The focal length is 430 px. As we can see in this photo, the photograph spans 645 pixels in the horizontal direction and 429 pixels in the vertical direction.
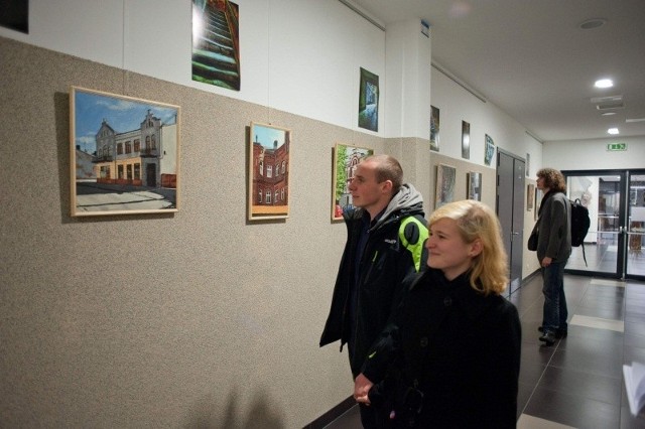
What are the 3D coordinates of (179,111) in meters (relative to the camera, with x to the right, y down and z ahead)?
(-0.60, -0.43, 1.81)

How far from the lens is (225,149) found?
2.07m

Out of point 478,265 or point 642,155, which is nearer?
point 478,265

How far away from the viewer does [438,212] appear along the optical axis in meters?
1.46

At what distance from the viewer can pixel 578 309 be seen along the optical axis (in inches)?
243

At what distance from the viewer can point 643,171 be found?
29.3 feet

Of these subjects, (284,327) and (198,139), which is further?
(284,327)

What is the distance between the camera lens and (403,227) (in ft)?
5.81

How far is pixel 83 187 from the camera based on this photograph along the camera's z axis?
151 centimetres

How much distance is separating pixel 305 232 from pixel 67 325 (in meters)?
1.40

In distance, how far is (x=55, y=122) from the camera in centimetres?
145

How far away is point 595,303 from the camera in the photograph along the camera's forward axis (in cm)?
655

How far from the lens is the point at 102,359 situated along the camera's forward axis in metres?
1.61

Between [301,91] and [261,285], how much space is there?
116 centimetres

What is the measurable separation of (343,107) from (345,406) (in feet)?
6.80

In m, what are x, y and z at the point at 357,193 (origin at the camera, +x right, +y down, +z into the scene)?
(0.15, -0.09, 1.92)

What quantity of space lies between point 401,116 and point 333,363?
1900mm

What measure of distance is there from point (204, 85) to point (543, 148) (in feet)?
32.9

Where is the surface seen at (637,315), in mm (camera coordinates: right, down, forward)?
(4283, 1377, 5859)

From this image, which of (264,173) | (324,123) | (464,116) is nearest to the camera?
(264,173)

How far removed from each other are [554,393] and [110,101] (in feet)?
12.2

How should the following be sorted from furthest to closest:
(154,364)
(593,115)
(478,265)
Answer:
(593,115) > (154,364) > (478,265)

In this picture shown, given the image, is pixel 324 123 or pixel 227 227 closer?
pixel 227 227
